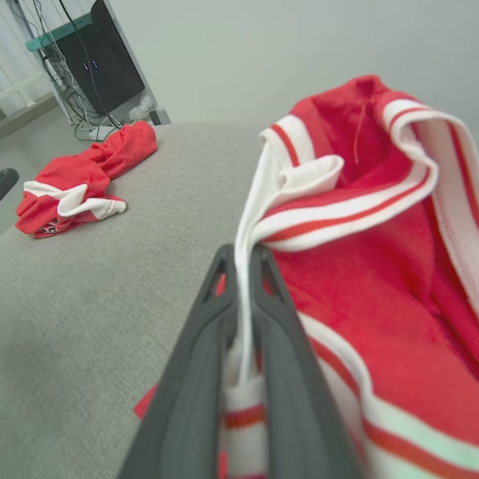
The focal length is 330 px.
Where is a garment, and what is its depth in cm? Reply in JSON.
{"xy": [66, 201], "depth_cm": 37.0}
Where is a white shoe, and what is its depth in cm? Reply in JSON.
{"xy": [140, 110], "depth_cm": 166.6}
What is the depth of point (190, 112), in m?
1.010
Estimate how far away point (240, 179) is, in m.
0.363
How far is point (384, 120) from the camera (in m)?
0.112
